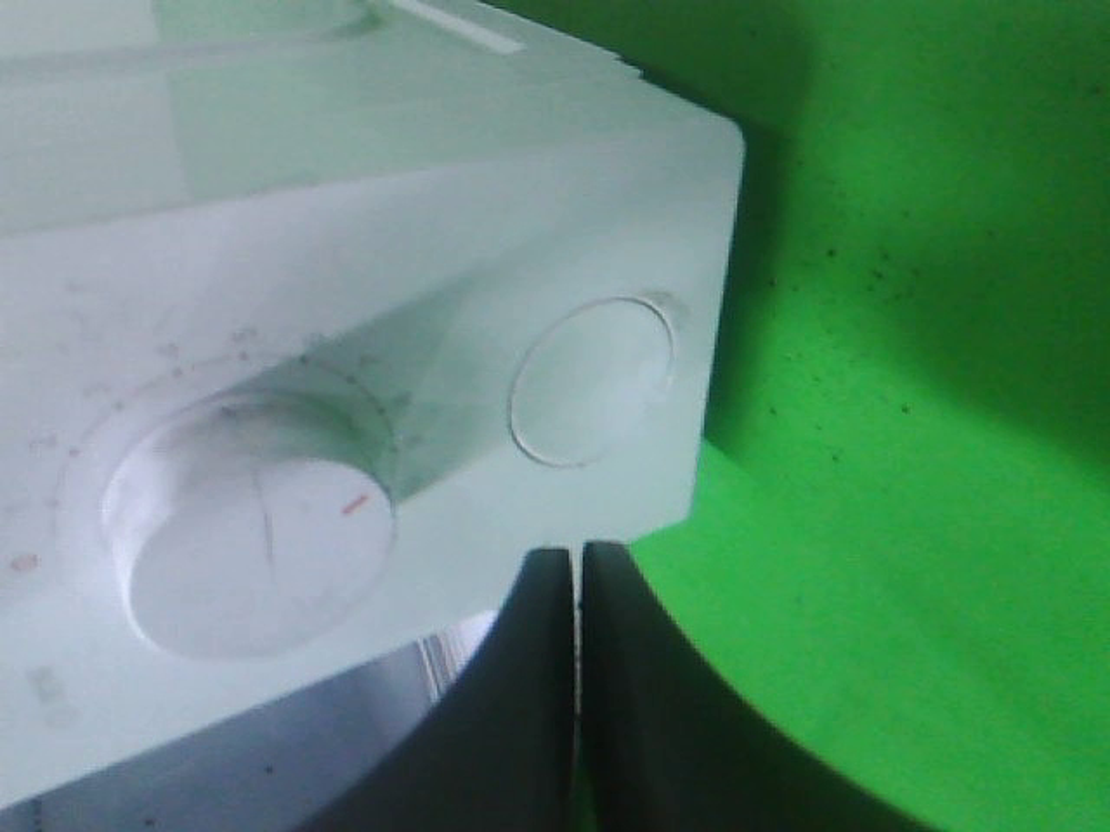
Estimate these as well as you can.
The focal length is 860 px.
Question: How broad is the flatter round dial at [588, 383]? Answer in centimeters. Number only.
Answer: 3.3

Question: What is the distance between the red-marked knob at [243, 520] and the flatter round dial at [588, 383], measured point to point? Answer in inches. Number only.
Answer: 2.4

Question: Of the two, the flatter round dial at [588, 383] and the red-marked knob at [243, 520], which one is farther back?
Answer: flatter round dial

